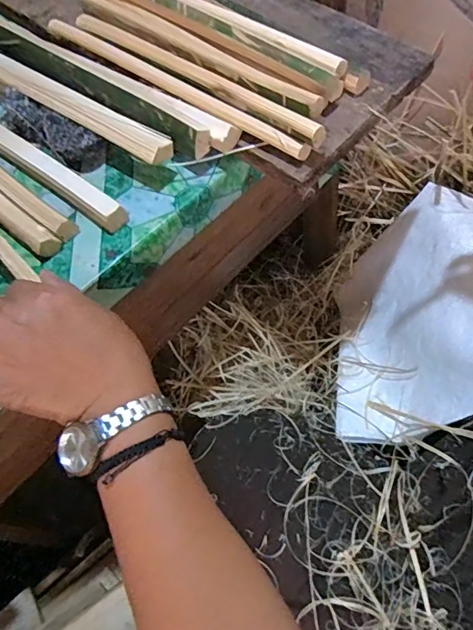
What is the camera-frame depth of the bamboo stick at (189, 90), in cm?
42.4
